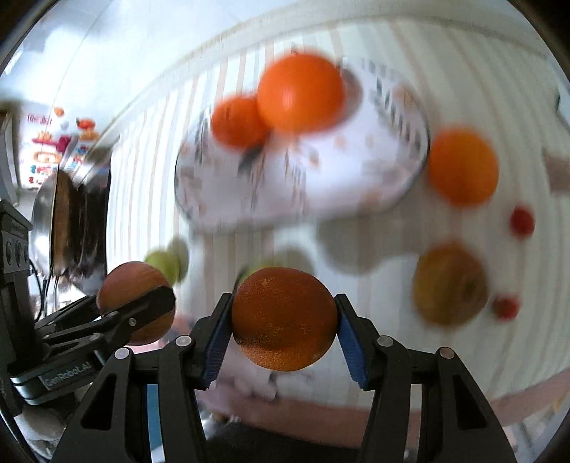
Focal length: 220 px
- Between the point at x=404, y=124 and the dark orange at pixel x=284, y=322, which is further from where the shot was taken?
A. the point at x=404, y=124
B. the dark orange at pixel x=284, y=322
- A. the point at x=404, y=124
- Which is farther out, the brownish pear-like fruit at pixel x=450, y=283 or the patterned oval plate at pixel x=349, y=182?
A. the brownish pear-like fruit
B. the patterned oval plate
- B. the patterned oval plate
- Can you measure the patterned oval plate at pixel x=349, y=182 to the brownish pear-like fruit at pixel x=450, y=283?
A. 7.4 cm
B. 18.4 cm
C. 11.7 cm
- C. 11.7 cm
